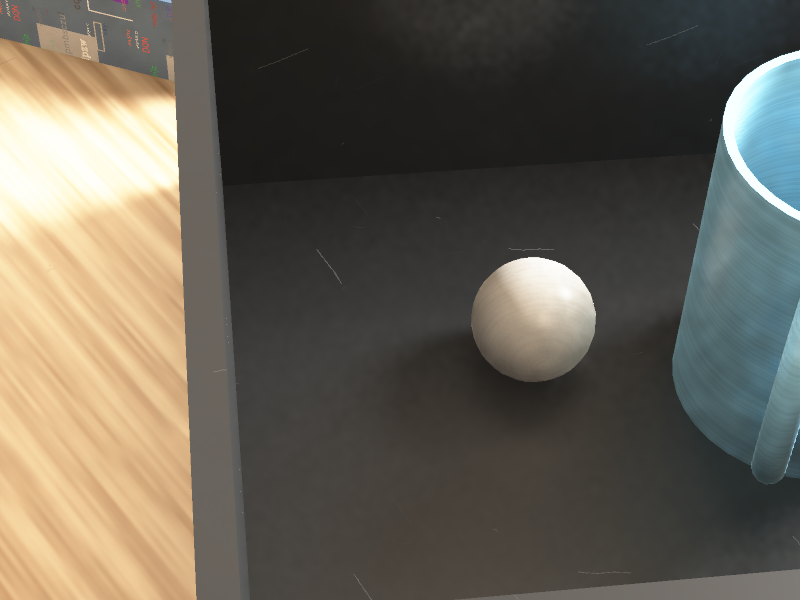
The distance between the lens and the ball @ (533, 319) is 53.5 cm.
The camera sees the spot at (145, 173) at a depth of 62.9 cm.
The spot at (105, 272) appears at a camera distance of 59.6 cm.
A straight line from the ball @ (533, 319) to the spot at (309, 112) would be 12.1 cm long.
Along the camera's viewing axis, the spot at (651, 469) is 54.0 cm out.
The Euclidean distance from the spot at (422, 581) to the spot at (105, 272) measures 16.6 cm.
